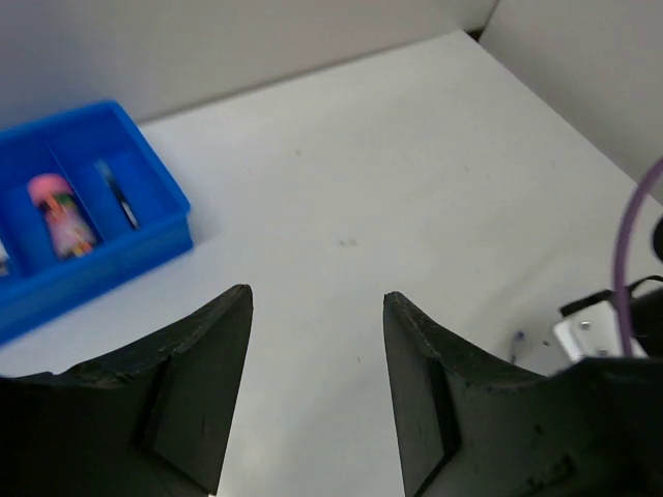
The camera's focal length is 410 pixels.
The spot at (29, 422) has a depth from the camera of 0.047m.
Of the dark stick @ (119, 196) and the spot at (426, 392), the one in front from the camera's view is the spot at (426, 392).
From where the picture was taken, the spot at (457, 146) is about 0.691m away.
Along the camera's viewing axis, the spot at (338, 85) is 0.711m out.
